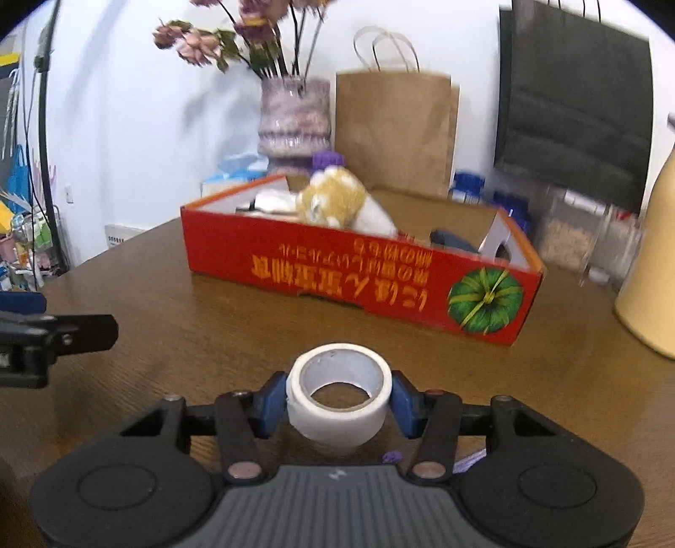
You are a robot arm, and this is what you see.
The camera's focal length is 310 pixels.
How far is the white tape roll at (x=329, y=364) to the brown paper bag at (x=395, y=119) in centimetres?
44.4 cm
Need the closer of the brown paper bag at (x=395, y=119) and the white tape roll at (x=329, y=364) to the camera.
the white tape roll
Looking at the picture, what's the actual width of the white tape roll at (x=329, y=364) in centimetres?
4.1 cm
